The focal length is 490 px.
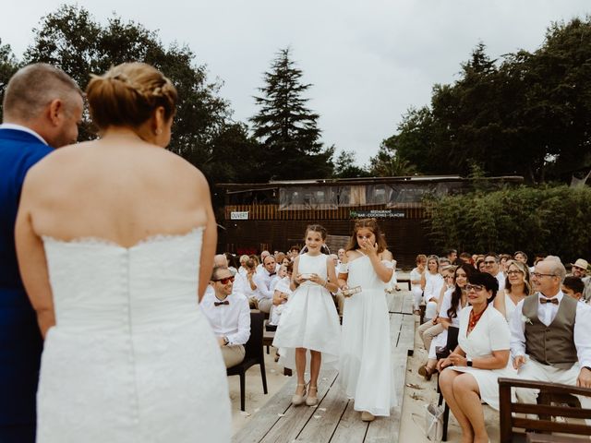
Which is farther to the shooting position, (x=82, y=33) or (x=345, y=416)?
(x=82, y=33)

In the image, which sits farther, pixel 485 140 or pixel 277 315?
pixel 485 140

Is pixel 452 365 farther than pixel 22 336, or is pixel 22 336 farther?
pixel 452 365

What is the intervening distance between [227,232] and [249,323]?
2582 centimetres

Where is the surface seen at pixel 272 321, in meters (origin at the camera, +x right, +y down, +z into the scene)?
(-0.40, 1.76, 8.62)

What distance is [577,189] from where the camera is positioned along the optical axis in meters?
25.2

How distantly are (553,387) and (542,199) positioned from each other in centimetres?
2379

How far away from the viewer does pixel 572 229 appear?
2422 centimetres

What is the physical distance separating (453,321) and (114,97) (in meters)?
6.46

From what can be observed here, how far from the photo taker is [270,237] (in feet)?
98.8

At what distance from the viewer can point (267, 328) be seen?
880cm

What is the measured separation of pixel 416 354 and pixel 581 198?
66.0 feet

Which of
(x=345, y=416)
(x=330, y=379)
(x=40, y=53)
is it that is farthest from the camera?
(x=40, y=53)

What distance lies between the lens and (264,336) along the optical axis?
25.2 feet

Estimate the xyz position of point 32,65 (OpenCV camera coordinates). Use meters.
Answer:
(-0.94, -0.56, 1.75)

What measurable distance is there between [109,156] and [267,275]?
30.2 feet

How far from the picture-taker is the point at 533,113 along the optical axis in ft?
116

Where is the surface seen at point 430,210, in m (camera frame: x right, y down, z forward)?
(7.29, -0.57, 26.41)

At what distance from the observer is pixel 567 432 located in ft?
10.2

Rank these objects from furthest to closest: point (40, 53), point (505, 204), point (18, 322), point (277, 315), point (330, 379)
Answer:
point (40, 53)
point (505, 204)
point (277, 315)
point (330, 379)
point (18, 322)

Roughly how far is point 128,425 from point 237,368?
4.69m

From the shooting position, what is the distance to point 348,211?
28.9 metres

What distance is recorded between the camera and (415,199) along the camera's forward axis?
91.6 feet
